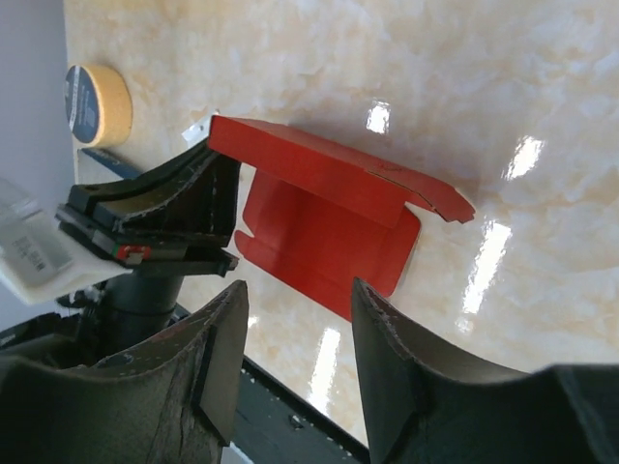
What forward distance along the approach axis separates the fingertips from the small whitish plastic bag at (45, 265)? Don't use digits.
one inch
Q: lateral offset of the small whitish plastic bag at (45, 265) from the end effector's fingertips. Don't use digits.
left by five inches
